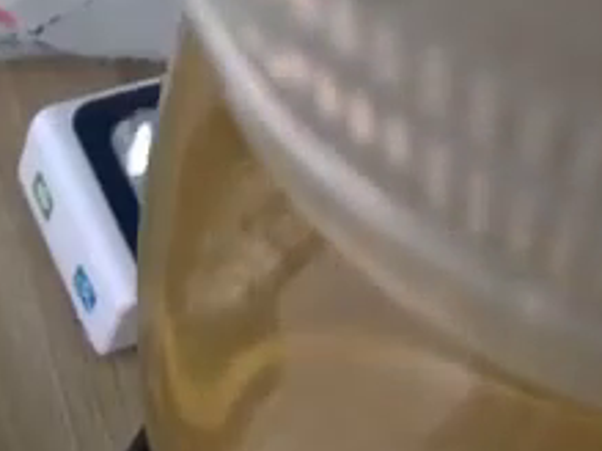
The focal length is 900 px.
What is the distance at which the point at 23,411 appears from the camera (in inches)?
15.19

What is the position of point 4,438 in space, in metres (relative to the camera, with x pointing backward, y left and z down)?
(-0.379, 0.116, 0.085)

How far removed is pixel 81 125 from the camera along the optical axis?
1.283 feet

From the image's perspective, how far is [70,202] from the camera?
1.231ft

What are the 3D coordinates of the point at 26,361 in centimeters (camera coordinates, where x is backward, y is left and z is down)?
(-39.6, 11.1, 5.7)

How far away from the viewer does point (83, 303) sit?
389 mm

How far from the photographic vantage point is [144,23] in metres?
0.426

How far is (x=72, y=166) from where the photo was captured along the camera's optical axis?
381mm

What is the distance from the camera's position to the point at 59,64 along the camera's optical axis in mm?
474

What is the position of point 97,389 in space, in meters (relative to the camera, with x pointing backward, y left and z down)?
(-0.399, 0.084, 0.070)

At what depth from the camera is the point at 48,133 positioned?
38.6cm

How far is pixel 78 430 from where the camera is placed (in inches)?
15.29
